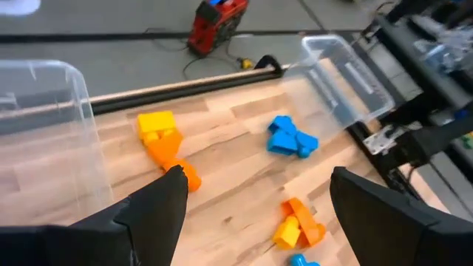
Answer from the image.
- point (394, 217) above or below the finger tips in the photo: below
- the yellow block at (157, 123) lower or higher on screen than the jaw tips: higher
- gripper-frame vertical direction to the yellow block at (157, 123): down
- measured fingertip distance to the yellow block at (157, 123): 15 inches
